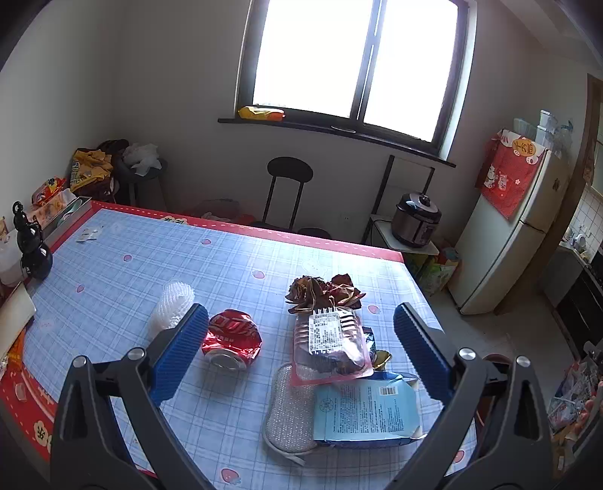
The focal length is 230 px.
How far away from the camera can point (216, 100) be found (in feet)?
3.504

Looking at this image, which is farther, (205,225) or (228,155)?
(228,155)

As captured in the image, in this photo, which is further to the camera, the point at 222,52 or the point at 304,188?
the point at 304,188

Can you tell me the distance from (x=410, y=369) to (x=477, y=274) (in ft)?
4.752

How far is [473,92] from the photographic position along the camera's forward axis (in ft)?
3.363

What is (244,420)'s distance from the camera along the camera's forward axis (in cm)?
26.9

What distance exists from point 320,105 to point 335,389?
1457mm

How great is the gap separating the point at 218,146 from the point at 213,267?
98.3cm

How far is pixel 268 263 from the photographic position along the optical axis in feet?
1.868

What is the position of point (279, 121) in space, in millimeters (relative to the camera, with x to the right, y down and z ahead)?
(-128, -675, 1174)

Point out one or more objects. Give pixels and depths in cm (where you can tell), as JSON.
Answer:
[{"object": "crushed red can", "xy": [232, 339], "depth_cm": 35.8}, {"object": "label", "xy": [332, 347], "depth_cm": 31.1}, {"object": "white foam net", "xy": [172, 305]}, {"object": "black stool", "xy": [288, 189], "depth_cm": 142.8}, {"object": "crumpled brown wrapper", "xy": [324, 292], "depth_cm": 42.7}, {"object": "black figurine", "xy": [34, 245]}]

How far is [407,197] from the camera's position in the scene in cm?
127.5

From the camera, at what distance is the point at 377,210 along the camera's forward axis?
5.150 feet

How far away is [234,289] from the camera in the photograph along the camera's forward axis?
48.3cm

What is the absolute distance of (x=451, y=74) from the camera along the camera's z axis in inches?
42.75

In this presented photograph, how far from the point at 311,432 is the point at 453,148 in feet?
5.821

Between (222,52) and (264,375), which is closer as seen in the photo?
(264,375)

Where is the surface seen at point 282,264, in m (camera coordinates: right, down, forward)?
(-0.049, 0.056, 0.571)
